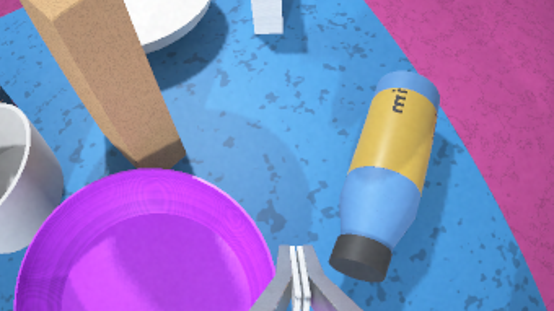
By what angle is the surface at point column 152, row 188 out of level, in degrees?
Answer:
64 deg.
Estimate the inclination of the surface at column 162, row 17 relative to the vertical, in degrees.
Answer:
90 deg.
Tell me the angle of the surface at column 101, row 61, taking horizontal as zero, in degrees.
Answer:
90 deg.
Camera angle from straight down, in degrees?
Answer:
31 deg.
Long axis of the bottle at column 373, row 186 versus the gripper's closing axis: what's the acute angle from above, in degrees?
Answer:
67 deg.
